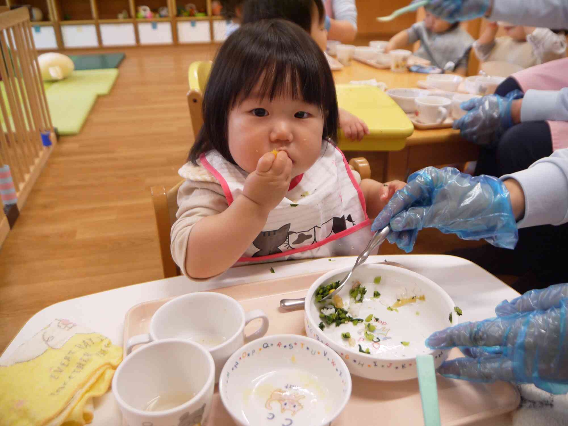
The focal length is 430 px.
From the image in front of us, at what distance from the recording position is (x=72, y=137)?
3049 millimetres

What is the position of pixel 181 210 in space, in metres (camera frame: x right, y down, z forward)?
(-0.18, 0.00, 0.77)

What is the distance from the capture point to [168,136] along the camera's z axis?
10.1 feet

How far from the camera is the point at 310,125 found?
2.54 feet

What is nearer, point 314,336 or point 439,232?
point 314,336

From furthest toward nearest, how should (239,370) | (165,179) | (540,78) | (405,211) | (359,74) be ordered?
(165,179) > (359,74) > (540,78) > (405,211) > (239,370)

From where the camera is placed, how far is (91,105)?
3.55m

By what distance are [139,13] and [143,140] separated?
314cm

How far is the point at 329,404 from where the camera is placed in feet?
1.55

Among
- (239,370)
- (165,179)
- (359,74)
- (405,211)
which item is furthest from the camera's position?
(165,179)

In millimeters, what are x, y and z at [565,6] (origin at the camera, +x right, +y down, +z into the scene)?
(869, -636, 1332)

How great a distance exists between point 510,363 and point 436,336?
0.08 m

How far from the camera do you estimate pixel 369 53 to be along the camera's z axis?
85.1 inches

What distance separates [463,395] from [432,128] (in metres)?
0.99

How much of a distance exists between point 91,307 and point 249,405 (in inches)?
11.9

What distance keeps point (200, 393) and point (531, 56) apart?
2392 mm

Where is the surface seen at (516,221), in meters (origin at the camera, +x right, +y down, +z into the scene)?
(0.42, 0.02, 0.77)

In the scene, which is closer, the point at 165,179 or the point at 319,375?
the point at 319,375

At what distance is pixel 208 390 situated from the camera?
41 cm

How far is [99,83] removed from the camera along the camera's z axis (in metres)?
4.06

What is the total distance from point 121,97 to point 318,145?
350 centimetres

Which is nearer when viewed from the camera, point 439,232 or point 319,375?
point 319,375

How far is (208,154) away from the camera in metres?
0.87
